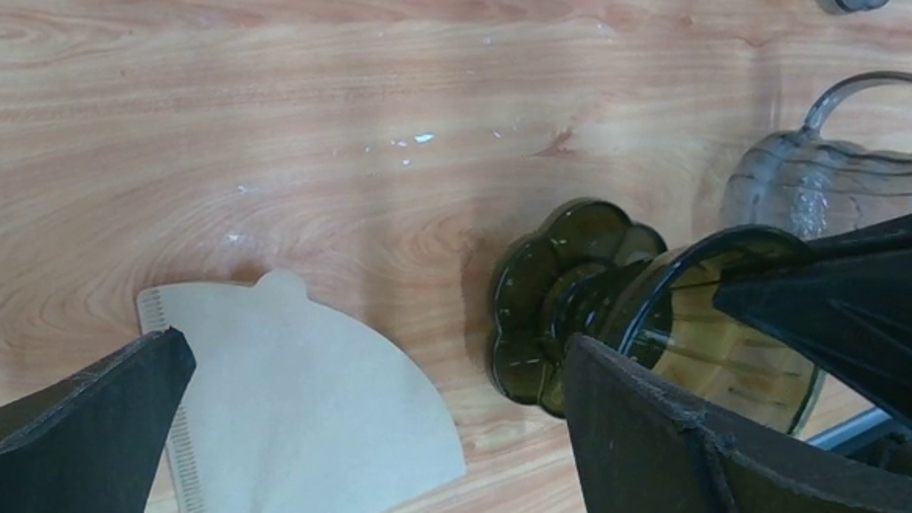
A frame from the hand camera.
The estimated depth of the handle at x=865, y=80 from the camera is 35.7 cm.
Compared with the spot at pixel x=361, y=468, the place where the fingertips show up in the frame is higher.
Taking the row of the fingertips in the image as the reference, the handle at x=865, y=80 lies above it.
